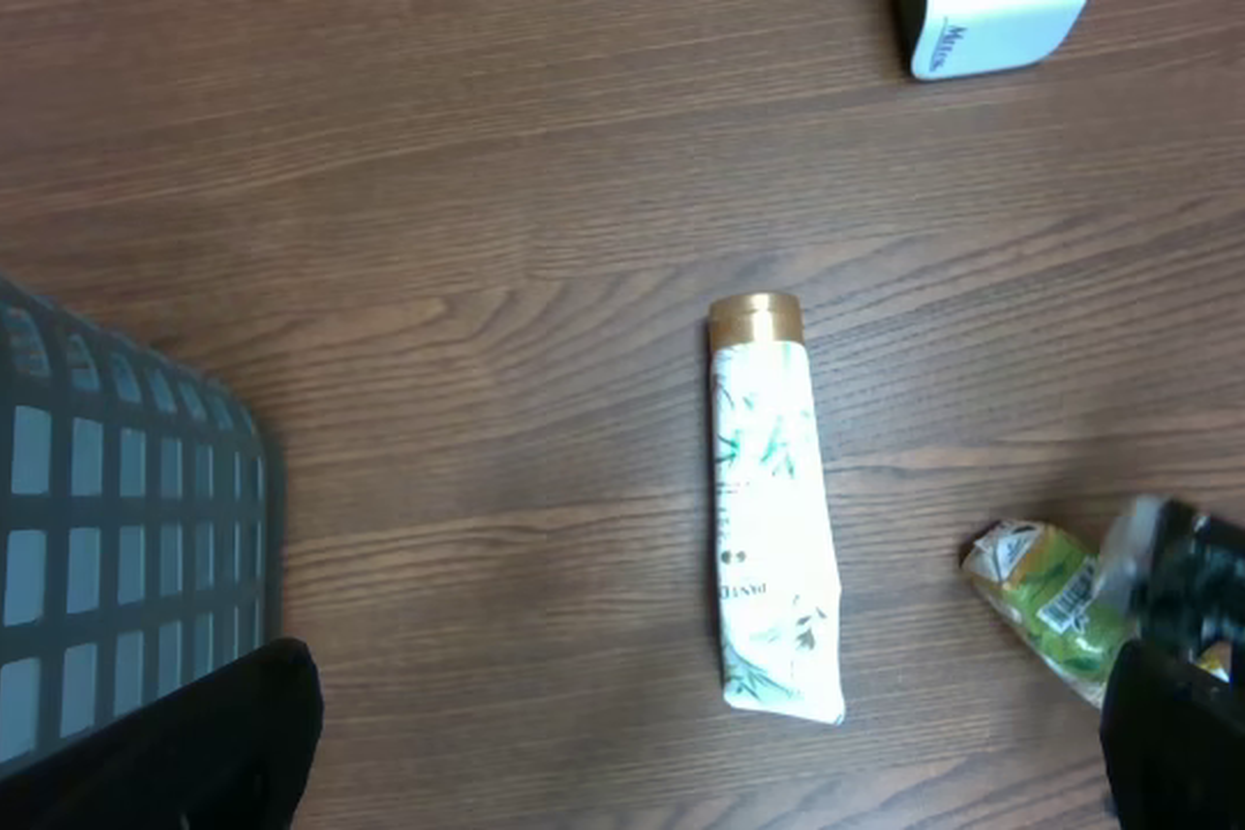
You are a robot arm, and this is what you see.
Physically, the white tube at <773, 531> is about 202 millimetres in length.
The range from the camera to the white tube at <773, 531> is 356 millimetres.
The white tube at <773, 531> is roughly 53 millimetres across.
